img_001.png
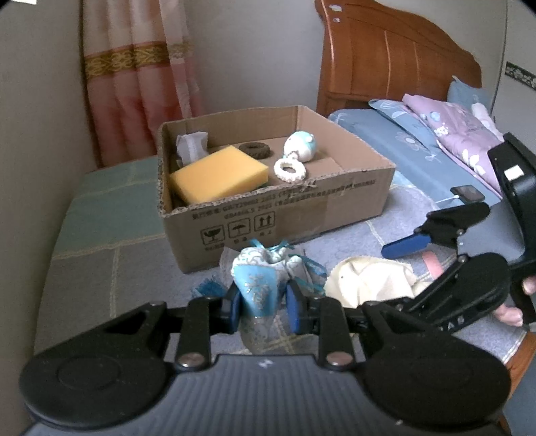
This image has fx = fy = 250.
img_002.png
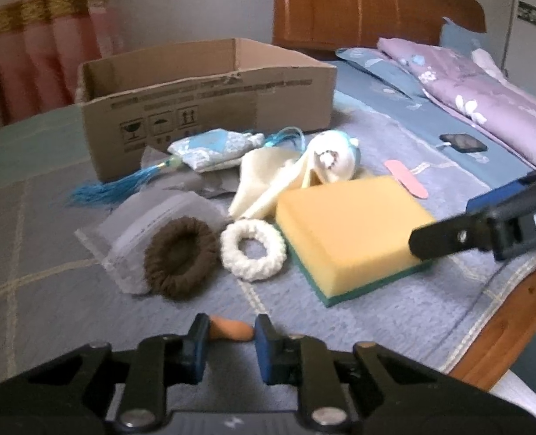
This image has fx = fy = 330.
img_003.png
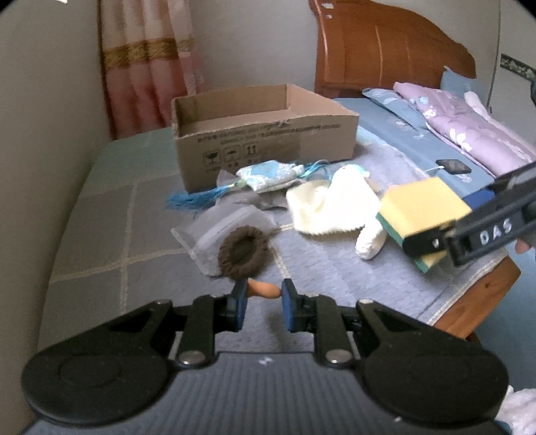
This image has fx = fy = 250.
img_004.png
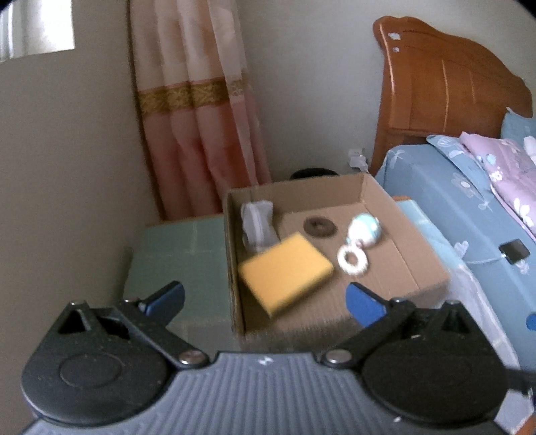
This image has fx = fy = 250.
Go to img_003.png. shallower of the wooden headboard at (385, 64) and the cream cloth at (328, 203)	the cream cloth
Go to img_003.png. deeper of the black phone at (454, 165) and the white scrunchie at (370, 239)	the black phone
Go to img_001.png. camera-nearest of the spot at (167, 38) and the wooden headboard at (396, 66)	the spot at (167, 38)
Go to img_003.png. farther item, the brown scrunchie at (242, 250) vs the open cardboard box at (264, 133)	the open cardboard box
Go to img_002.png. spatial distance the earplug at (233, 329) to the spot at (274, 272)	4.9cm
